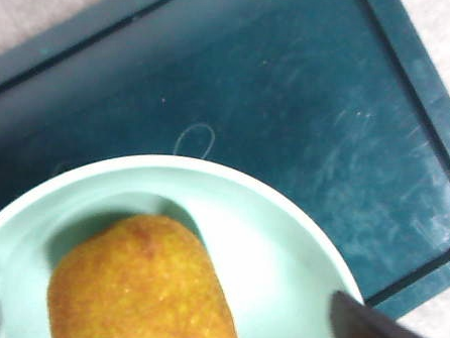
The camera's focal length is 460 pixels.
Shift the hand to face the yellowish fruit: how much over and up or down?
Left by 0.3 inches, down by 0.4 inches

